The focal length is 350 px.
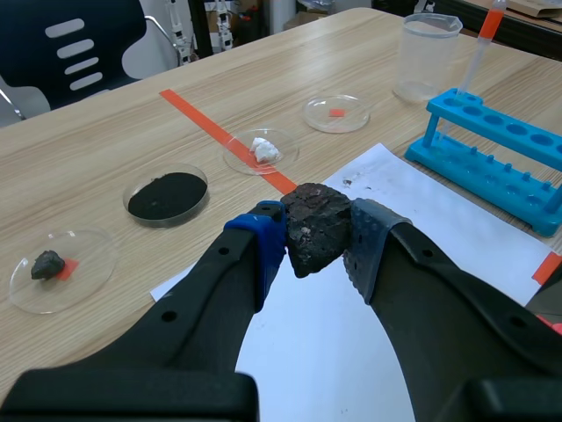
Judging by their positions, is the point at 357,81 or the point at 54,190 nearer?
the point at 54,190

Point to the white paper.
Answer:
[457, 254]

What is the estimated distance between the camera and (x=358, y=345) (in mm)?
256

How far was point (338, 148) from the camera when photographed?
1.389 ft

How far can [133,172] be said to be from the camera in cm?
40.2

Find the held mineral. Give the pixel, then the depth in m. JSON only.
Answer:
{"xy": [168, 196], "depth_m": 0.367}

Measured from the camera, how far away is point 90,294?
0.959ft

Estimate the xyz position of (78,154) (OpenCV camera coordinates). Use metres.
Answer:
(-0.259, -0.079, 0.431)

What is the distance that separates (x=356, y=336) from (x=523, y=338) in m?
0.206

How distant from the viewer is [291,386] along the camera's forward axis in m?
0.238

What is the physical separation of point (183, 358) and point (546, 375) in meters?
0.066

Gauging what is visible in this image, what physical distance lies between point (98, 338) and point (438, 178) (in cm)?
36.0

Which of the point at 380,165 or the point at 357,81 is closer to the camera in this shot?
the point at 380,165

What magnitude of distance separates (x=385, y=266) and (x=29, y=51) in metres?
1.151

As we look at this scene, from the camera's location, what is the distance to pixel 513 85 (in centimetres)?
51.9

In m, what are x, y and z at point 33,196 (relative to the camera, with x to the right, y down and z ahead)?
(-0.278, -0.023, 0.379)

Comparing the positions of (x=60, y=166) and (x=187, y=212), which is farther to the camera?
(x=60, y=166)

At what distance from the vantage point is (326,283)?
29.3 cm

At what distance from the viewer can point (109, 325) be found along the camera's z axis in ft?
0.897
